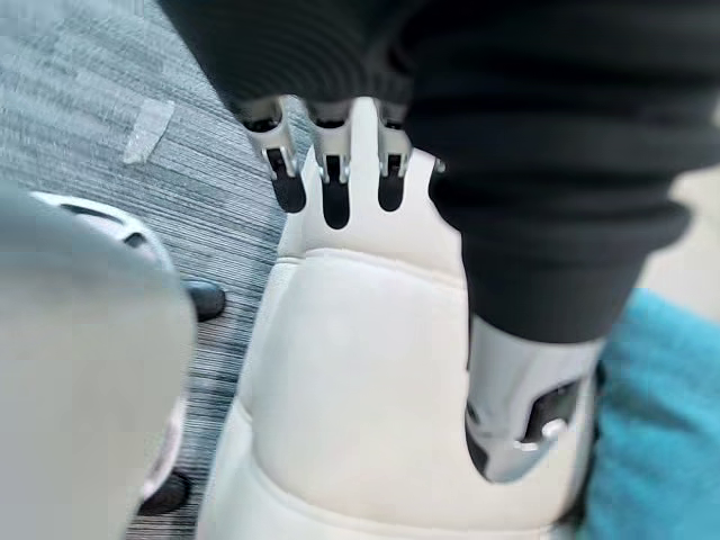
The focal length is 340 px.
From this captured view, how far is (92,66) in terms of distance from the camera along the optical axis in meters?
0.518

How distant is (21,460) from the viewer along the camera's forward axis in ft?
0.385

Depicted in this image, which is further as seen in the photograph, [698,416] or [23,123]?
[23,123]

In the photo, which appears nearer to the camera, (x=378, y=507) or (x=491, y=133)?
(x=491, y=133)

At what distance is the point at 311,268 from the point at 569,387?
10.64 inches

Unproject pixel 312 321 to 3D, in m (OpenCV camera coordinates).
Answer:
(-0.049, 0.037, 0.289)

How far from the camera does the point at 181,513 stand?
53.0cm

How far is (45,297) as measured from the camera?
12.4cm

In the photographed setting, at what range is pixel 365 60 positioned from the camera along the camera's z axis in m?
0.062

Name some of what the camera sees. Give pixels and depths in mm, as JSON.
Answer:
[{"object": "blue cushion", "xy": [664, 428], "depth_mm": 276}]

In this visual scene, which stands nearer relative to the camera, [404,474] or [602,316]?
[602,316]

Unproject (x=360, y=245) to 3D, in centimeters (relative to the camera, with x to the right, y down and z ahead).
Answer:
(-0.8, -2.7, 28.3)

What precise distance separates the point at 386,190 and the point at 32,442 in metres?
0.177

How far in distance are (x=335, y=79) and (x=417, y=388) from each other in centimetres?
22.8

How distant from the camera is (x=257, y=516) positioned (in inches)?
10.62

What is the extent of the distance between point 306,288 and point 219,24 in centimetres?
26.1

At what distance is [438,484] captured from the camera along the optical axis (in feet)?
0.831

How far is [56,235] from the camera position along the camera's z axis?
135 mm
